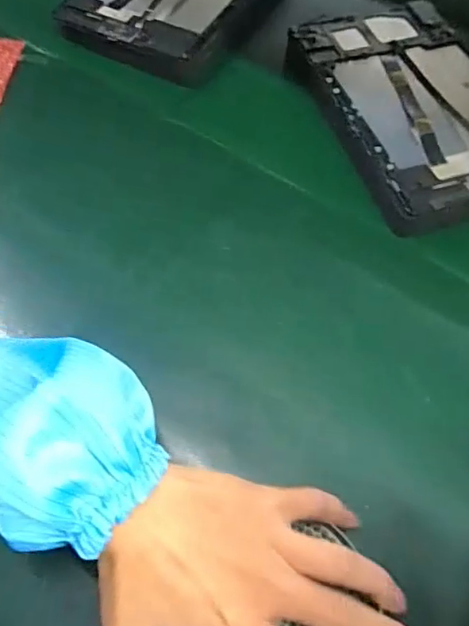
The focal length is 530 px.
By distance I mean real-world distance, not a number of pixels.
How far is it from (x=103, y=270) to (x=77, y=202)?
0.080 metres

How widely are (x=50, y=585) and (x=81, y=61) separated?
0.431 metres

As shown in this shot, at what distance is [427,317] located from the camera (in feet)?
1.248

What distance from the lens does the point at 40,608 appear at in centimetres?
29.7

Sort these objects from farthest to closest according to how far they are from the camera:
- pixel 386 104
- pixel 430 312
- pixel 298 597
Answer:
pixel 386 104 > pixel 430 312 > pixel 298 597

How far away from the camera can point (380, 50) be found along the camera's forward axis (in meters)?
0.483

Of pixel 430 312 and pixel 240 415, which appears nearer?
pixel 240 415

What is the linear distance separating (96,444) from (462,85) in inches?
16.87

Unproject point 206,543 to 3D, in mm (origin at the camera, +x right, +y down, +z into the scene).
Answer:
(-14, 107, 255)

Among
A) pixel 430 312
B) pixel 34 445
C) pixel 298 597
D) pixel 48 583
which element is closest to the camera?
pixel 34 445

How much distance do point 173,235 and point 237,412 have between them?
253mm

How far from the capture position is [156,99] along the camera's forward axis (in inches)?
18.61

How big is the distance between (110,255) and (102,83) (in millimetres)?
173

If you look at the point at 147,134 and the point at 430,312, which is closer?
the point at 430,312

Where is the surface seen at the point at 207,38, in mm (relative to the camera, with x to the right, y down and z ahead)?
(-27, -253, 477)

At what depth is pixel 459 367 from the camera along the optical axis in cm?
36.1

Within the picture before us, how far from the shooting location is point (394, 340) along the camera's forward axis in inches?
14.55

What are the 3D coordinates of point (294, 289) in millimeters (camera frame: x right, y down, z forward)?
(41, -18, 387)

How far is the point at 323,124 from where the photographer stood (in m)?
0.453

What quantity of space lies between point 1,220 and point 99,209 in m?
0.107

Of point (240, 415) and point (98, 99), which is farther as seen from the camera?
point (98, 99)

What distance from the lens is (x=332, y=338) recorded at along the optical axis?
37.0 centimetres

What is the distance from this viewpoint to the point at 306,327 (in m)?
0.375
